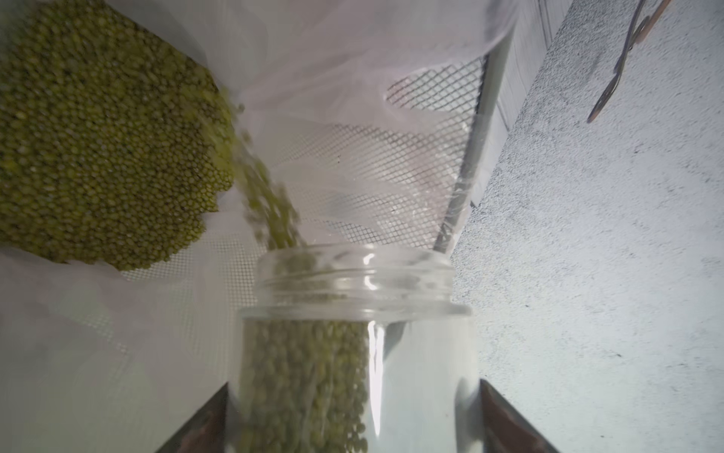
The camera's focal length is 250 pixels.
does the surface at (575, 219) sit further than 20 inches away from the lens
No

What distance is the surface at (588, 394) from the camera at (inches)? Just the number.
14.0

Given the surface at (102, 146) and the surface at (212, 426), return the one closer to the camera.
surface at (212, 426)

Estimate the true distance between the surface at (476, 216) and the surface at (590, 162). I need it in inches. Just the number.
6.3

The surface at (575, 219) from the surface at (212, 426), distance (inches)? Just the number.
18.5

